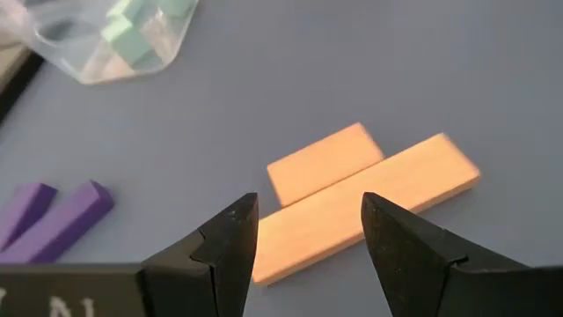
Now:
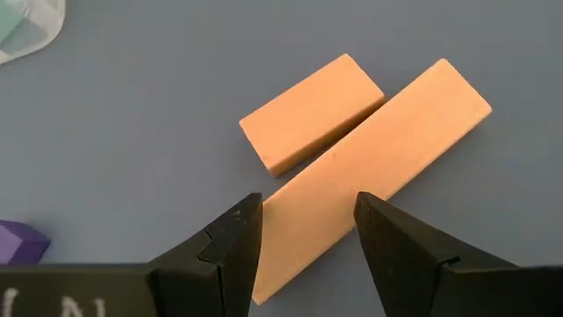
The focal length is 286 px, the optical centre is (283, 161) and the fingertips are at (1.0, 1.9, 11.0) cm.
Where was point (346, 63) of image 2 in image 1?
[357, 129]
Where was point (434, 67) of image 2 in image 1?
[432, 138]
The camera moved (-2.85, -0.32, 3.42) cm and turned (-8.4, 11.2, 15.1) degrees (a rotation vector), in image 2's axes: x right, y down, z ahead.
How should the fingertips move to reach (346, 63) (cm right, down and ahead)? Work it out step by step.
Match in image 1: (357, 129)
Lens distortion: small
Without the rotation = (357, 129) rotated by (8.4, -11.2, -15.1) degrees = (285, 76)
Shift in x = 285 − 346 = -61 px
Pixels from centre = 285 − 283 = 2 px
Depth = (focal length × move right − pixels from centre × move ahead) ÷ shift = (286 × (-2.85) − 2 × 3.42) ÷ (-61) = (-815.1 − 6.84) ÷ (-61) = -821.94 ÷ (-61) = 13.5 cm
Right of the camera = (x − centre x) × depth ÷ focal length = (346 − 283) × 13.5 ÷ 286 = 3.0 cm
Down from the camera = (y − centre y) × depth ÷ focal length = (63 − 161) × 13.5 ÷ 286 = -4.6 cm
From the fingertips = (right, down, depth) − fingertips = (3.0, -4.6, 13.5) − (1.0, 1.9, 11.0) = (2.0, -6.5, 2.5) cm
Between the fingers? no
